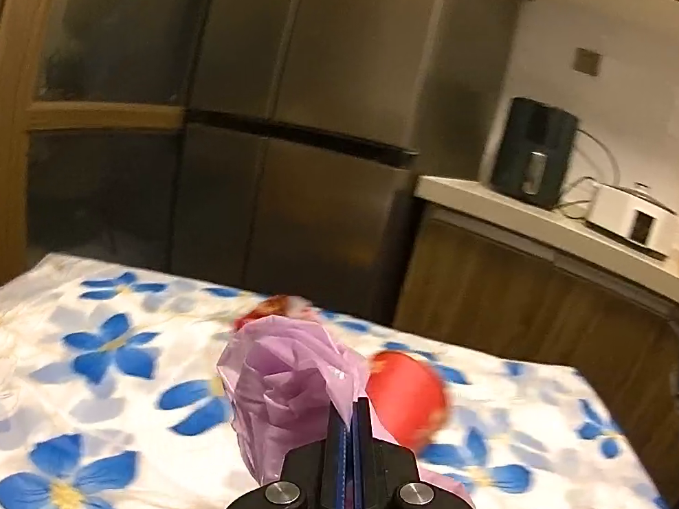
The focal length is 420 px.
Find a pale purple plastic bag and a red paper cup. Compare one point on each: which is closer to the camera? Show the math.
Pale purple plastic bag: at (280, 369), depth ≈ 13.7 cm
Red paper cup: at (407, 393), depth ≈ 28.2 cm
Comparison: 13.7 < 28.2
Closer: pale purple plastic bag
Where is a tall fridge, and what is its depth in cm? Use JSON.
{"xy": [361, 21], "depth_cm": 74.6}
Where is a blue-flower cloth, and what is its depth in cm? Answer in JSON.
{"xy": [63, 412], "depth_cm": 24.0}
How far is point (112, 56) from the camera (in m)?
0.861
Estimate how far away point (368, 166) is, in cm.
84.1
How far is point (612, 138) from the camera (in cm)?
109.4
